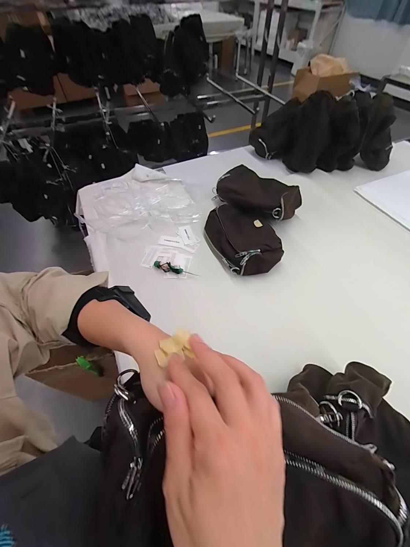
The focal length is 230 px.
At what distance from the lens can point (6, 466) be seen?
21.0 centimetres

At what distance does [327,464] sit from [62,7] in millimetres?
2261

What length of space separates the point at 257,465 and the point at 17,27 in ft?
7.57

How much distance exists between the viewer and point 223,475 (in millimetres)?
126

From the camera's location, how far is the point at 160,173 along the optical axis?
1002mm

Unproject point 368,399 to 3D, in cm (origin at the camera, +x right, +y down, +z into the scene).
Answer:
(24.9, 19.2, 35.4)

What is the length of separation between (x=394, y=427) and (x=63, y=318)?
53.1 cm

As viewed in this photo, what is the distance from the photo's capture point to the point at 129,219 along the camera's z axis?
0.81 m

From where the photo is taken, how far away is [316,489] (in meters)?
0.19

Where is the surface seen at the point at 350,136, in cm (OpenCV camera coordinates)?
(54.0, -51.1, 86.4)

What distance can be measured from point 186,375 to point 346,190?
1.03 m

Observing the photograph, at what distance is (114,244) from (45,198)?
1.32 m

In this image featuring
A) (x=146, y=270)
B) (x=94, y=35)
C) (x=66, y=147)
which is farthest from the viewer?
(x=66, y=147)

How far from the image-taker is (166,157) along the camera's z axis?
7.329 ft

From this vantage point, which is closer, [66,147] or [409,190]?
[409,190]

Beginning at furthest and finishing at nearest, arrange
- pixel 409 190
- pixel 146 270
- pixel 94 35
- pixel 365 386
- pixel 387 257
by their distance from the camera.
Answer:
pixel 94 35
pixel 409 190
pixel 387 257
pixel 146 270
pixel 365 386

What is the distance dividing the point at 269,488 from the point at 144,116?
2226 millimetres

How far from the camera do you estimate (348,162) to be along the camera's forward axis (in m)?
0.93

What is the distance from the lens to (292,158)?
101.0 centimetres

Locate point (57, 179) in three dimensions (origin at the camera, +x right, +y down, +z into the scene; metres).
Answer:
(-1.001, -0.634, 1.574)

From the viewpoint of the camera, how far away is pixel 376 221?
826 mm

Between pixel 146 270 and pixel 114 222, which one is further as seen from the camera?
pixel 114 222

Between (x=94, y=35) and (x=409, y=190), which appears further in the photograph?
(x=94, y=35)
